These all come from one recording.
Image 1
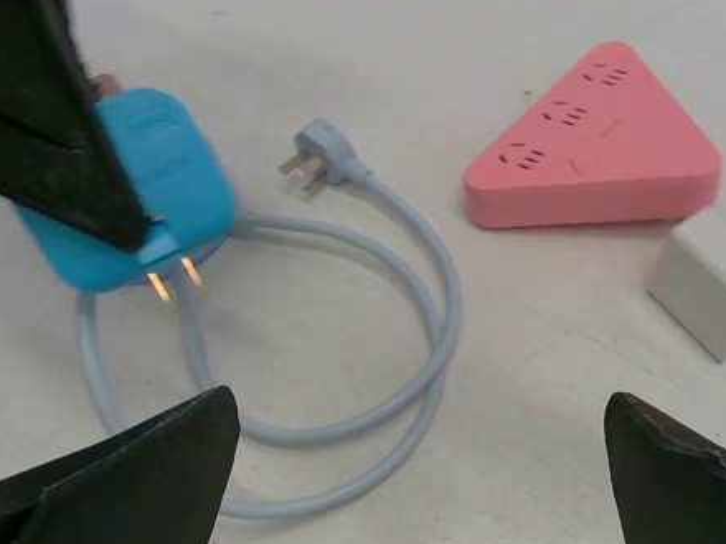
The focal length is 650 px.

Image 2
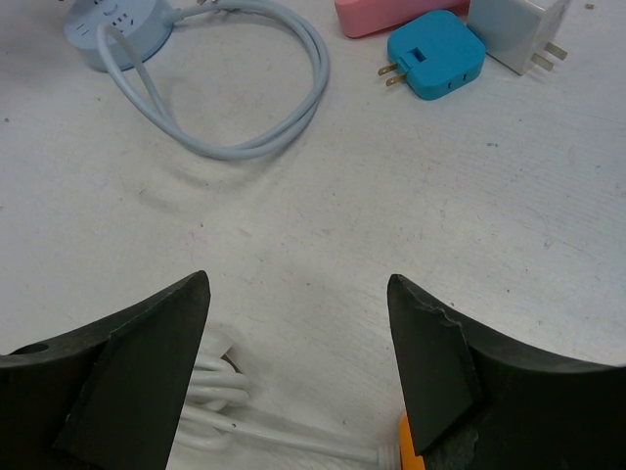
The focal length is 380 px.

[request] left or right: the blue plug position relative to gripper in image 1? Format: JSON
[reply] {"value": "left"}
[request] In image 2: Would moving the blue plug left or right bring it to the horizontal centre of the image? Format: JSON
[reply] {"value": "left"}
